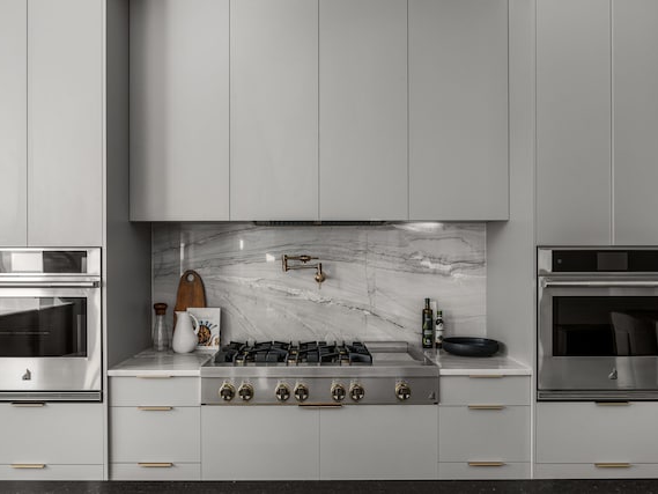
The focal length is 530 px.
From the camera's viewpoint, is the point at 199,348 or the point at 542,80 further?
the point at 199,348

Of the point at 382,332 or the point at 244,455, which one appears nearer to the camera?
the point at 244,455

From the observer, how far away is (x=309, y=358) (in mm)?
2456

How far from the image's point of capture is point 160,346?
2825 millimetres

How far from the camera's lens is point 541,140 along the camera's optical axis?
7.77 feet

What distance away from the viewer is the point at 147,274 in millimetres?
2894

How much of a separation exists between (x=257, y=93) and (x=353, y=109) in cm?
47

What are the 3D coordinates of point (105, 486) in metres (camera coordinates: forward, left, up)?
(0.97, 0.41, -0.44)

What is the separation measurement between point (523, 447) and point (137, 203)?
2126mm

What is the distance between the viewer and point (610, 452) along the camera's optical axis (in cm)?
236

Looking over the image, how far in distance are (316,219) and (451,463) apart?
1.27 m

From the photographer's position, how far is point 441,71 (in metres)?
2.57

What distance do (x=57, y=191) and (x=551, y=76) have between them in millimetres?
2261

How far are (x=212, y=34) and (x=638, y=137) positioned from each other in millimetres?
2037

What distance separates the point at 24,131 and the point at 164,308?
3.60 ft

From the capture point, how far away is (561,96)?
2.38 metres

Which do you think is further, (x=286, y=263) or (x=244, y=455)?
(x=286, y=263)

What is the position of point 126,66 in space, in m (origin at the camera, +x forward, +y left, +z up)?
(2.55, 0.98, 0.88)

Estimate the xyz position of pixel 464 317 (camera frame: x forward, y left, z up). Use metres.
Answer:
(2.98, -0.76, -0.40)

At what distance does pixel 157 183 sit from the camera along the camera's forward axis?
8.39 ft

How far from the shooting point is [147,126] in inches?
101
